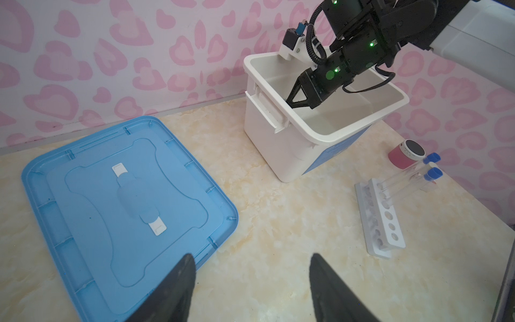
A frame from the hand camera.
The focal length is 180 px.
Suppose the image is mirrored so that its top and bottom trade places. Is the blue lid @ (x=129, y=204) then on the left or right side? left
A puck slides from the blue lid horizontally toward the right border of the image. Will it go over the image's central vertical line? yes
